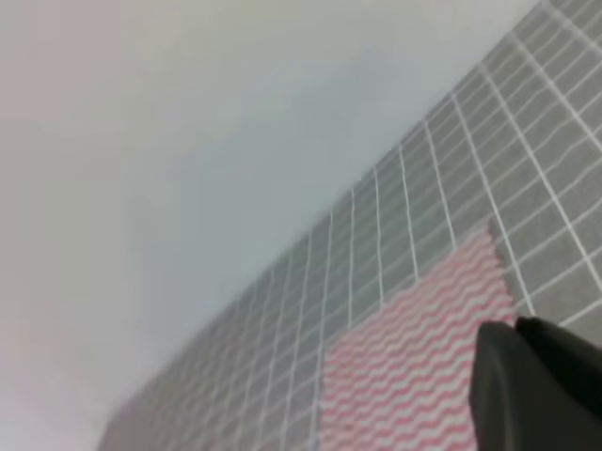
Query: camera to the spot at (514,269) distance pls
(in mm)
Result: 428 mm
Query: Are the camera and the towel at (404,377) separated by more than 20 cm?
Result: yes
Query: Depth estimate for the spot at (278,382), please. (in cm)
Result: 63.2 cm
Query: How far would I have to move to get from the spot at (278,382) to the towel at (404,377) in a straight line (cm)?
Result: 20.7 cm
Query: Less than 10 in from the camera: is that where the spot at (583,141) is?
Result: no
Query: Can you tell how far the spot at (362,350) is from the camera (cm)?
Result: 53.1 cm
